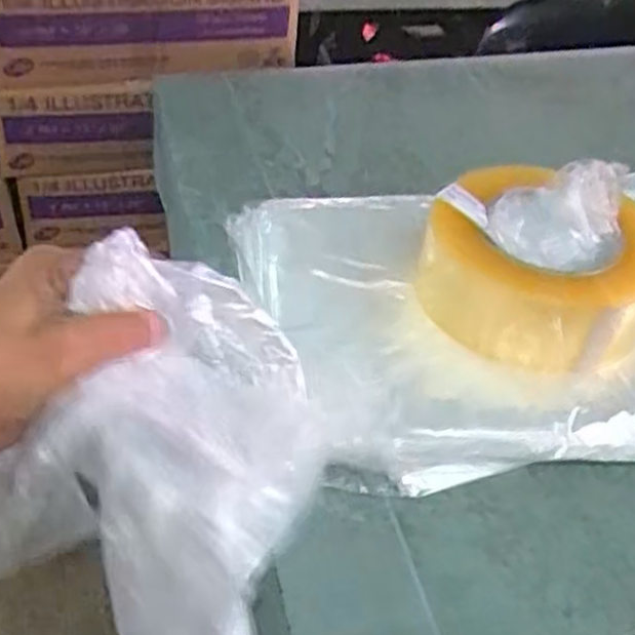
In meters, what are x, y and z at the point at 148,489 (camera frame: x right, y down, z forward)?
(-0.065, 0.066, 0.308)

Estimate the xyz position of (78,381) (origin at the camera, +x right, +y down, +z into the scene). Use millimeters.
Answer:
(-94, 25, 316)

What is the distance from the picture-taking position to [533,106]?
0.840 m

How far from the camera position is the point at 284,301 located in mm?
498

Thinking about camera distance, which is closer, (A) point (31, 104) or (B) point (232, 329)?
(B) point (232, 329)

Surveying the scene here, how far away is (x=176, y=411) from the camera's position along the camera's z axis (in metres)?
0.324

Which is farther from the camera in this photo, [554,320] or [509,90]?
[509,90]

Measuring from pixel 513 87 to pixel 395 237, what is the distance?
0.372 m

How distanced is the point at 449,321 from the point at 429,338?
2.2 cm

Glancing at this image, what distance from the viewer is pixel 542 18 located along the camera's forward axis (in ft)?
4.263

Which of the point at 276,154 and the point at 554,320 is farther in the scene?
the point at 276,154

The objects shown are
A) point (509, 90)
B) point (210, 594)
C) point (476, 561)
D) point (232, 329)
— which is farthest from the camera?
point (509, 90)

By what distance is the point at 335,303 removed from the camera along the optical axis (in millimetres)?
498

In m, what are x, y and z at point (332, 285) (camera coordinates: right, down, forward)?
(0.009, -0.020, 0.514)

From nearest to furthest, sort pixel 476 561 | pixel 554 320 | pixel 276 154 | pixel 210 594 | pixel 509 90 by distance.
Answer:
pixel 210 594 < pixel 476 561 < pixel 554 320 < pixel 276 154 < pixel 509 90

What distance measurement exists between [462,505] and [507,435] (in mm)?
46

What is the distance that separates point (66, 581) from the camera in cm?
125.4

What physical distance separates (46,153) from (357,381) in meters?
0.931

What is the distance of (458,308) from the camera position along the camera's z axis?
0.495 metres

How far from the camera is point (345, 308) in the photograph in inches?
19.51

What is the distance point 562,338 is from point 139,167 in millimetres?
914

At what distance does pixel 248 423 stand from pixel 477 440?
0.155m

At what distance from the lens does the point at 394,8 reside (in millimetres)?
1612
